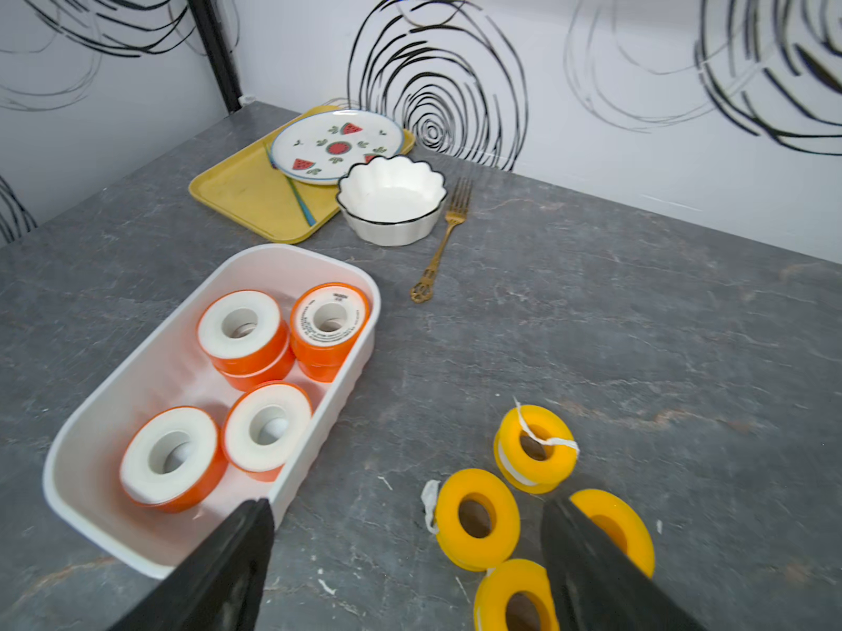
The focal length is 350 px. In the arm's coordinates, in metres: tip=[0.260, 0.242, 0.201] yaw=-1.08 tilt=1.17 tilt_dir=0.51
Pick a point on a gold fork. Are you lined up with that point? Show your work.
Gold fork: pixel (421, 292)
Going straight down, the gripper lands at: (421, 590)
Offset right in the picture ≈ 0.007 m
Offset up in the picture ≈ 0.253 m
Picture right, in the arm's axes = (cos(yaw), sin(yaw)) = (cos(-1.08), sin(-1.08)) = (0.471, -0.882)
Picture up, in the arm's axes = (-sin(yaw), cos(yaw)) = (0.882, 0.471)
Move = offset right × picture right + offset up × picture up = 0.007 × (0.471, -0.882) + 0.253 × (0.882, 0.471) = (0.226, 0.113) m
Target = tip + move = (0.260, 0.242) + (0.226, 0.113) = (0.486, 0.355) m
Distance to move = √(0.226² + 0.113²) = 0.253 m
Lined up (within 0.02 m)? 0.253 ≥ 0.02, so no
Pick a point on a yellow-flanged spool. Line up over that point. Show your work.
Yellow-flanged spool: pixel (474, 485)
Going straight down, the gripper lands at: (421, 590)
Offset right in the picture ≈ 0.040 m
Offset up in the picture ≈ 0.057 m
Picture right, in the arm's axes = (cos(yaw), sin(yaw)) = (cos(-1.08), sin(-1.08)) = (0.471, -0.882)
Picture up, in the arm's axes = (-sin(yaw), cos(yaw)) = (0.882, 0.471)
Move = offset right × picture right + offset up × picture up = 0.040 × (0.471, -0.882) + 0.057 × (0.882, 0.471) = (0.069, -0.008) m
Target = tip + move = (0.260, 0.242) + (0.069, -0.008) = (0.329, 0.234) m
Distance to move = √(0.069² + (-0.008)²) = 0.069 m
Lined up to begin with (within 0.02 m)? 0.069 ≥ 0.02, so no
